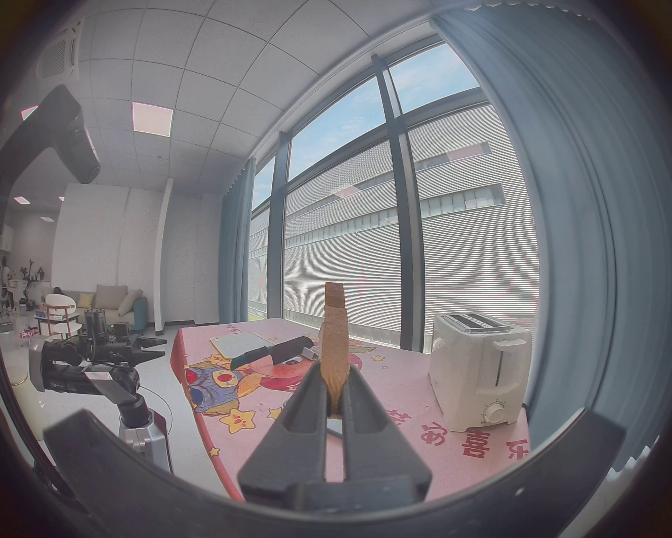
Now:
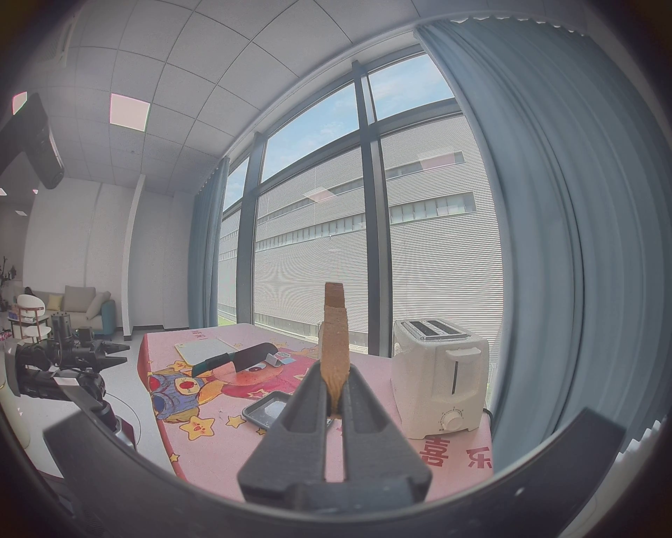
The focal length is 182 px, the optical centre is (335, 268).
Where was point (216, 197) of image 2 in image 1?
[244, 197]
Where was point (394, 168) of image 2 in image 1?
[420, 161]
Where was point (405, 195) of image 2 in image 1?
[433, 188]
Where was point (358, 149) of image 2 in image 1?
[384, 144]
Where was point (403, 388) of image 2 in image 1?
[446, 381]
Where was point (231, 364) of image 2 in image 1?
[269, 357]
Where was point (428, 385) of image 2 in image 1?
[474, 377]
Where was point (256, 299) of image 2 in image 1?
[286, 296]
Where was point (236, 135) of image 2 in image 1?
[260, 135]
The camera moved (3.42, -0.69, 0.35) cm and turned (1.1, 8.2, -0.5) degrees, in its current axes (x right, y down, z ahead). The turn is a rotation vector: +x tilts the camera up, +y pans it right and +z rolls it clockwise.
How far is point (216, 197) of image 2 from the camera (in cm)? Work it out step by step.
Same point in image 1: (244, 197)
Lens distortion: too large to triangulate
Estimated depth: about 212.2 cm
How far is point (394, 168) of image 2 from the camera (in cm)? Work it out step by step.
Same point in image 1: (420, 161)
Lens distortion: too large to triangulate
Estimated depth: about 97.2 cm
